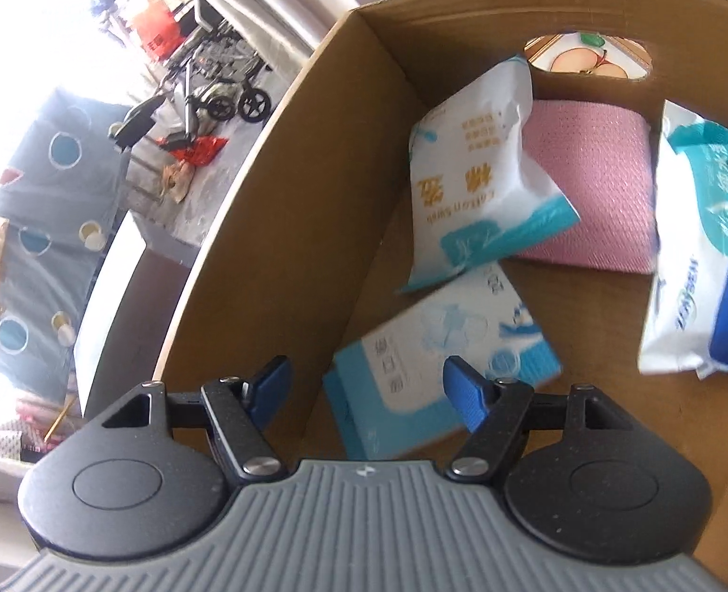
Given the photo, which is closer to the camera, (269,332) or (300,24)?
(269,332)

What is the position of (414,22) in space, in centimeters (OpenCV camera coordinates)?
(3.0, -16.4, 16.6)

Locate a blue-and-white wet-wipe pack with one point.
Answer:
(692,256)

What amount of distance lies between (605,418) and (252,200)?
0.16 m

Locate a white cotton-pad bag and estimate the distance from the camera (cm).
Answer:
(480,181), 16.4 cm

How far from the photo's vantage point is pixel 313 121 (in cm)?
17.1

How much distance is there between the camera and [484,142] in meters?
0.16

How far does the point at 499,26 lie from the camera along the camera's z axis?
5.81 inches

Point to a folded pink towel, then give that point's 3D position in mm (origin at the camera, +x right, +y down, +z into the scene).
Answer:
[593, 181], at (118, -58, 148)

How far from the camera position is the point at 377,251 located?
23.2cm

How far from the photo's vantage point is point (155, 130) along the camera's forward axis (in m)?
1.64

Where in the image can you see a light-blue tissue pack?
[437, 365]

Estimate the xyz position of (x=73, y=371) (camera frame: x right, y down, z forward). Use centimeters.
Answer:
(-186.4, 51.1, 167.7)

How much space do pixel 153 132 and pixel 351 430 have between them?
2156 millimetres

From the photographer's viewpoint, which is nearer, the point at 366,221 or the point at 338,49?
the point at 338,49

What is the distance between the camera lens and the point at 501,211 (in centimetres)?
15.5

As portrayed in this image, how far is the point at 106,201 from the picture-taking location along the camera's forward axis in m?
1.62

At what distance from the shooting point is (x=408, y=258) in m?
0.22

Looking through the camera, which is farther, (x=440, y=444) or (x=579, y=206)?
(x=440, y=444)

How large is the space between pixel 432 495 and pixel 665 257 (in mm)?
155

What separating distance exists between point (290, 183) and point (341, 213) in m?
0.04

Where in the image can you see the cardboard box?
[276,228]
